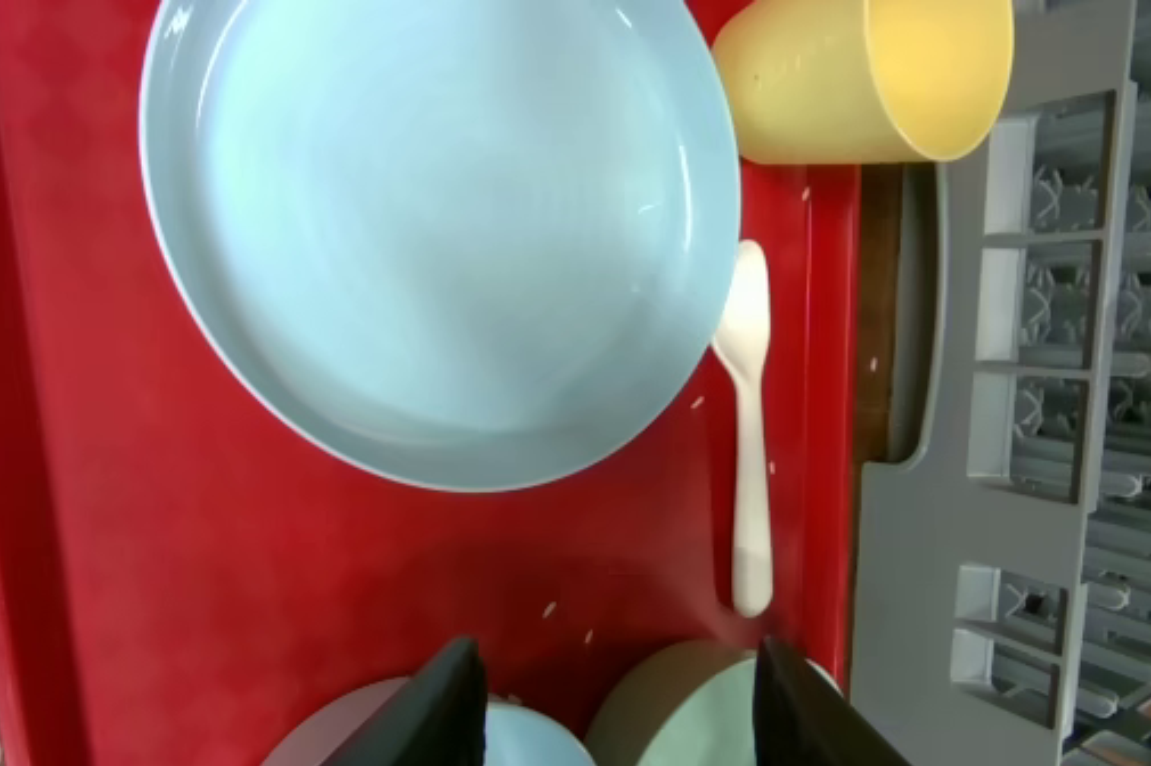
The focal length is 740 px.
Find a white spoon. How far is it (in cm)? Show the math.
Location: (744, 333)
Edges: (740, 245), (743, 614)
Size in pixels = √((743 − 740)² + (614 − 245)²) = 369 px
Actual size ≈ 15.3 cm
Depth = focal length × actual size / size in pixels = 740 × 15.3 / 369 = 30.7 cm
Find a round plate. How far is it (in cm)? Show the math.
Location: (445, 174)
Edges: (162, 245), (735, 245)
Size in pixels = 735 − 162 = 573 px
Actual size ≈ 17.7 cm
Depth = focal length × actual size / size in pixels = 740 × 17.7 / 573 = 22.9 cm
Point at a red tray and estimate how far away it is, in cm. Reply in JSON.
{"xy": [222, 580], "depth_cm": 21.0}
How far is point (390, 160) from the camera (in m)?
0.22
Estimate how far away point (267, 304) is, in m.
0.20
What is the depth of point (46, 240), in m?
0.18
